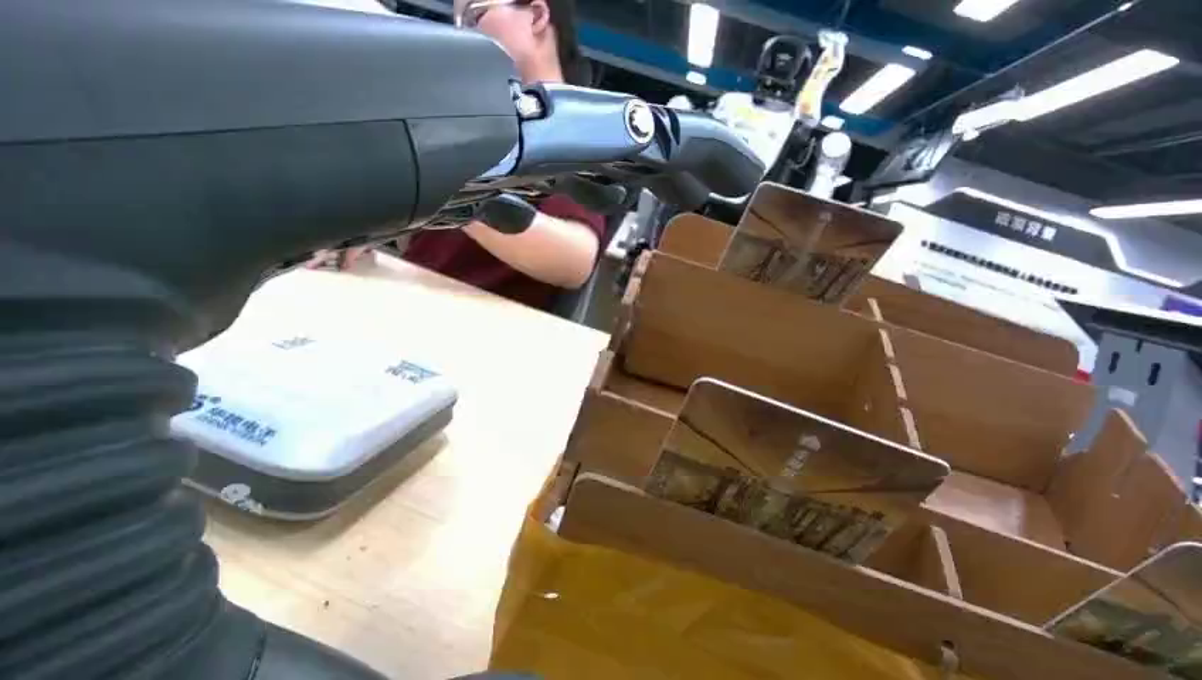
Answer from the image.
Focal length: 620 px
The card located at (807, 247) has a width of 5.0 centimetres.
